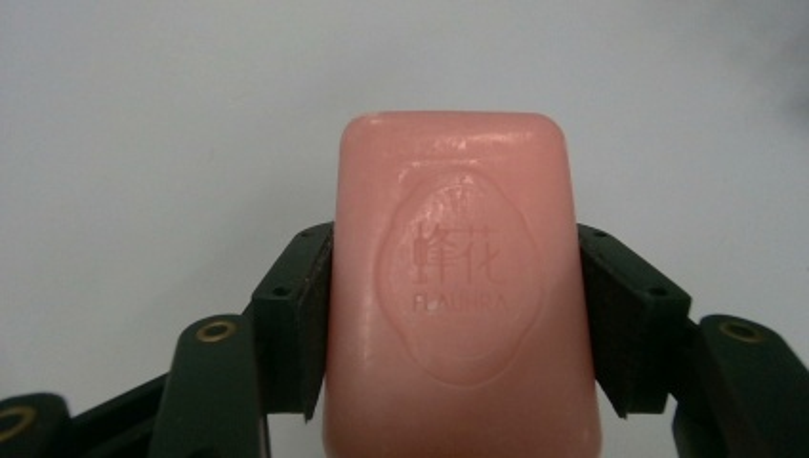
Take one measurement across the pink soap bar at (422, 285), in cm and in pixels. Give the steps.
Actual span ≈ 4.7 cm
Opposite edges: (332, 285), (580, 285)
Span in pixels = 580 - 332 = 248 px
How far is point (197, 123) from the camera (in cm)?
19.0
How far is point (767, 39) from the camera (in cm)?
20.7
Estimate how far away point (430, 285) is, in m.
0.073
